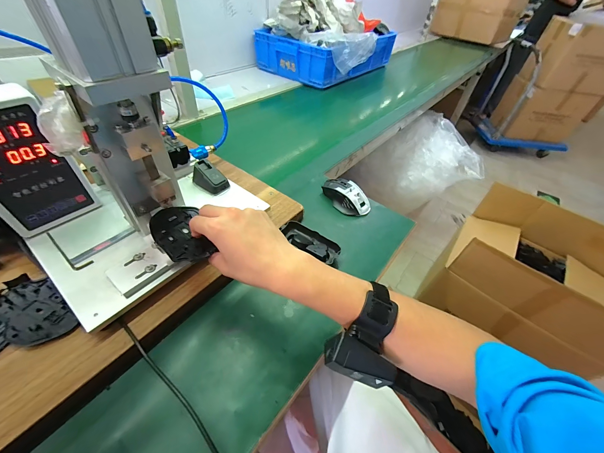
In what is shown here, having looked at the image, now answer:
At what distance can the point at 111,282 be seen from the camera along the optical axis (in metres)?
0.342

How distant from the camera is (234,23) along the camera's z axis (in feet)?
3.507

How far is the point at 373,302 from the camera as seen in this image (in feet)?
0.893

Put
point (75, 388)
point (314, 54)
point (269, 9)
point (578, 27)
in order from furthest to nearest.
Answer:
point (578, 27)
point (269, 9)
point (314, 54)
point (75, 388)

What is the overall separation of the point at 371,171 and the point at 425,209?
0.619m

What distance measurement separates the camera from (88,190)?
1.388ft

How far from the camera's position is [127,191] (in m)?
0.328

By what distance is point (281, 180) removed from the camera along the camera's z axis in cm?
65.3

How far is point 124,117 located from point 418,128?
1260 millimetres

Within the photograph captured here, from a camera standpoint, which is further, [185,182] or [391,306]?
[185,182]

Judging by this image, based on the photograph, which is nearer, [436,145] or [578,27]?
[436,145]

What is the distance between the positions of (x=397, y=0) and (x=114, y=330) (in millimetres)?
2438

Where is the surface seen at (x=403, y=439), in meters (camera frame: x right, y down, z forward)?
(0.150, 0.314, 0.384)

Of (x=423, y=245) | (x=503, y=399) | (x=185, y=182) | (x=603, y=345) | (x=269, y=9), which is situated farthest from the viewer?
(x=423, y=245)

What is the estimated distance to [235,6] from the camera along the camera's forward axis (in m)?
1.034

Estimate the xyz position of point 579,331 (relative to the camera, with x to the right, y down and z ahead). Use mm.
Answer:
(768, 290, 720)

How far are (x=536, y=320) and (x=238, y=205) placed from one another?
0.935m

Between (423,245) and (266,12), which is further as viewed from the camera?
(423,245)

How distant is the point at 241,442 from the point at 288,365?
9.2 centimetres

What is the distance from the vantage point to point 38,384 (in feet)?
0.935

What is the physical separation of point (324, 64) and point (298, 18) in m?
0.232

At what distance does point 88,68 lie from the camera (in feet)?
0.667

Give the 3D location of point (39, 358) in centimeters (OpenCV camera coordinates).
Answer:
(-30.5, 15.4, 30.2)
